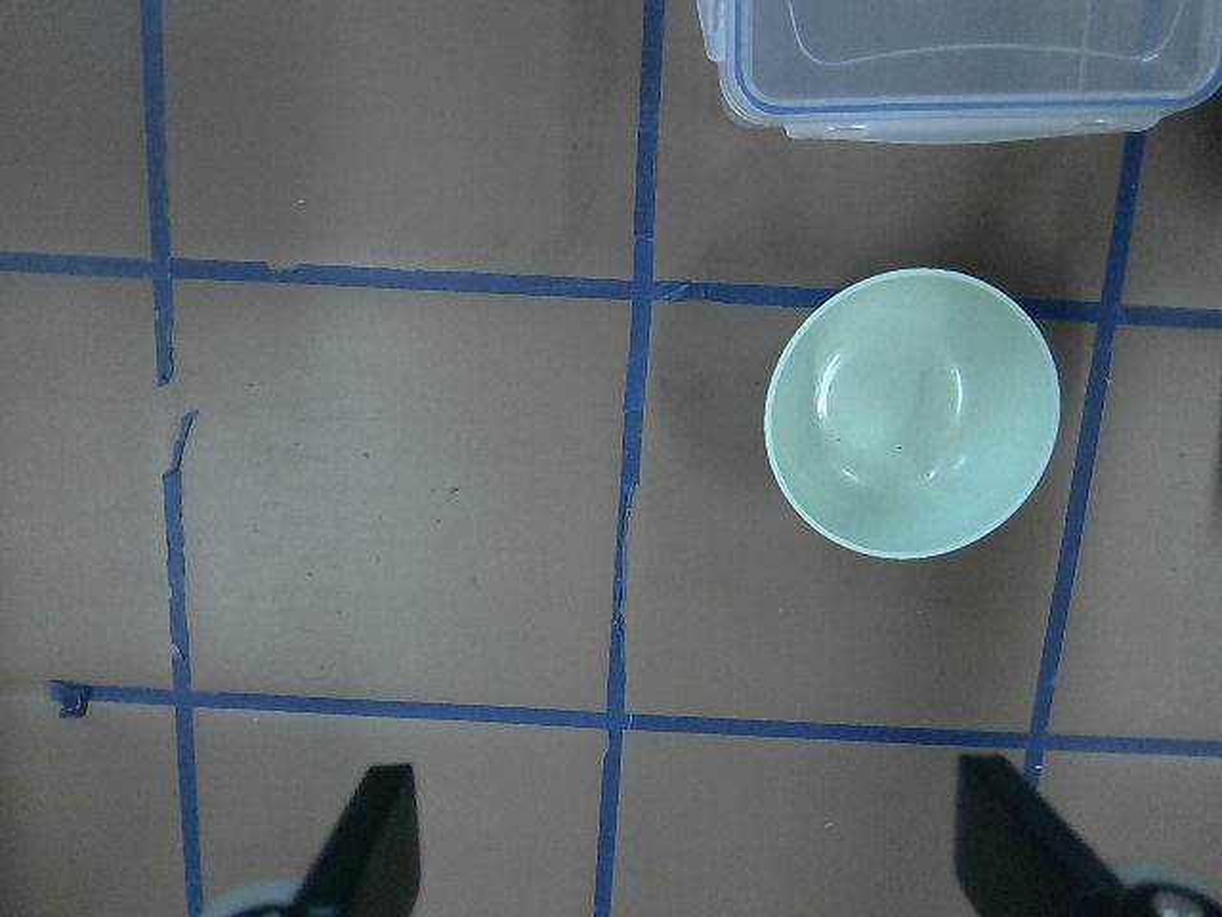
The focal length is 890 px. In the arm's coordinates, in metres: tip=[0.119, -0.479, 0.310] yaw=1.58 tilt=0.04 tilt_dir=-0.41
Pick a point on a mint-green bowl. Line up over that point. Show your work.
Mint-green bowl: at (913, 392)
Where the gripper would land: (647, 481)
Offset right in the image ≈ 0.137 m
Offset up in the image ≈ 0.044 m
Image right, in the arm's axes = (cos(yaw), sin(yaw)) = (cos(1.58), sin(1.58)) = (-0.009, 1.000)
Image up, in the arm's axes = (-sin(yaw), cos(yaw)) = (-1.000, -0.009)
Move = offset right × image right + offset up × image up = 0.137 × (-0.009, 1.000) + 0.044 × (-1.000, -0.009) = (-0.045, 0.137) m
Target = tip + move = (0.119, -0.479) + (-0.045, 0.137) = (0.074, -0.342) m
Distance to move = √((-0.045)² + 0.137²) = 0.144 m
Lined up before the move (within 0.02 m)? 0.144 ≥ 0.02, so no
